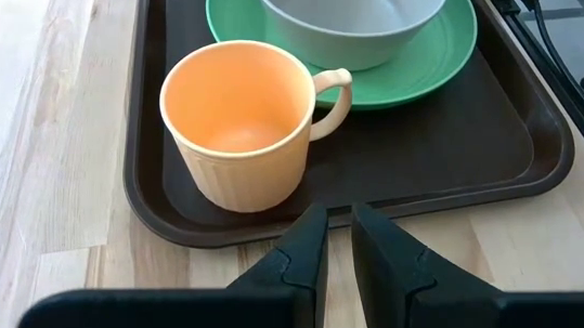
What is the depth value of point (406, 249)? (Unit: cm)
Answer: Maybe 7.4 centimetres.
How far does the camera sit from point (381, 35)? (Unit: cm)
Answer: It's about 25.3 centimetres away.
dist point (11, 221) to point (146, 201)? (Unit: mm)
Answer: It's about 98 millimetres.
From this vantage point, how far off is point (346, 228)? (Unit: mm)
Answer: 250 millimetres.
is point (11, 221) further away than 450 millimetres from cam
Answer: No
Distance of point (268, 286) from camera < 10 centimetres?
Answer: Yes
